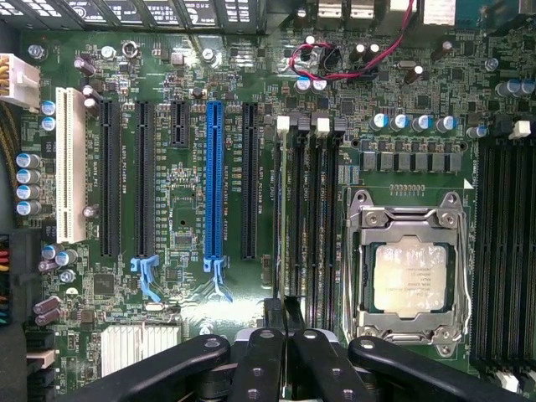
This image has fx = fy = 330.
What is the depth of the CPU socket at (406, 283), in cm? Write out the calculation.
Real size ~ 8.3 cm
Endpoints: (405, 343), (408, 207)
Size in the image = sqrt((408 - 405)**2 + (343 - 207)**2) = 136 px
Depth = focal length * real size / size in the image = 330 * 8.3 / 136 = 20.1 cm
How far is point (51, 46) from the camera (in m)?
0.19
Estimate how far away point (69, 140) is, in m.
0.18
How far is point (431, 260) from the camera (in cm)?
19.6
